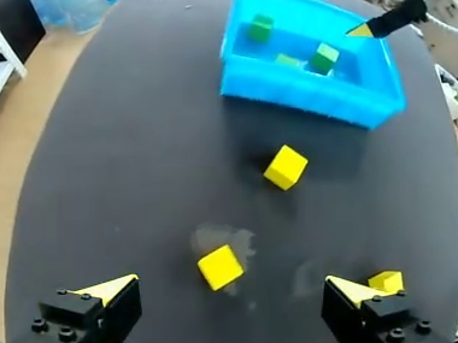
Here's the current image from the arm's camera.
Give me the range from the camera to the back cube. Tell me briefly.
=> It's roughly 8.6 inches from the lens.
I'm curious how wide the back cube is. Tell me briefly.
=> The back cube: about 1.4 inches.
